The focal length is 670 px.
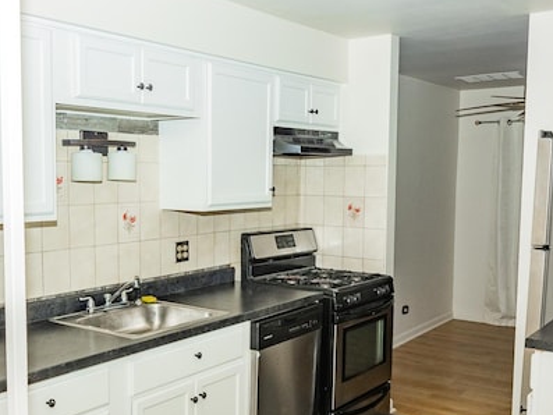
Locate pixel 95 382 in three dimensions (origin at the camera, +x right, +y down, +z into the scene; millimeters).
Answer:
(-652, 630, 2340)

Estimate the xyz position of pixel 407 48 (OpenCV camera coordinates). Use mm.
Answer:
(860, -1051, 4525)

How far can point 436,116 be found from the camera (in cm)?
634

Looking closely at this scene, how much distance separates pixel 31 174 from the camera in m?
2.41

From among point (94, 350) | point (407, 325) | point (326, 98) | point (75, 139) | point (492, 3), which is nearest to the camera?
point (94, 350)

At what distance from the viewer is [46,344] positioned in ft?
7.90

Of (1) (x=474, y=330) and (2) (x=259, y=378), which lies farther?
(1) (x=474, y=330)

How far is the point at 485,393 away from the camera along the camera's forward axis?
466 centimetres

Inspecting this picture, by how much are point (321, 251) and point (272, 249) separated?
47cm

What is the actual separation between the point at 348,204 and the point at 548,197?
1416 millimetres

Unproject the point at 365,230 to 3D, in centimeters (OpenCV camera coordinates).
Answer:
(56, 15, 423)

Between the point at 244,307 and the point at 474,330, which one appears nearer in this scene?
the point at 244,307

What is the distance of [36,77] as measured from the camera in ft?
8.01

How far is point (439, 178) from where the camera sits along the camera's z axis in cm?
645

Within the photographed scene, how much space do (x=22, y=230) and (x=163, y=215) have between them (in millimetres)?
2336

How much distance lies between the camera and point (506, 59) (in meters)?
4.96

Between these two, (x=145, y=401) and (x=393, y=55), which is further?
(x=393, y=55)

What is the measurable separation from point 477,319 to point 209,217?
157 inches

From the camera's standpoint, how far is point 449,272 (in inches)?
266

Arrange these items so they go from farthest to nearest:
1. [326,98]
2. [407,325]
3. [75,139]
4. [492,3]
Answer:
[407,325] > [326,98] > [492,3] > [75,139]

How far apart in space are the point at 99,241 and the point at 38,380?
40.3 inches

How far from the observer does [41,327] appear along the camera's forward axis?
2.66m

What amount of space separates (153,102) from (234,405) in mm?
1432
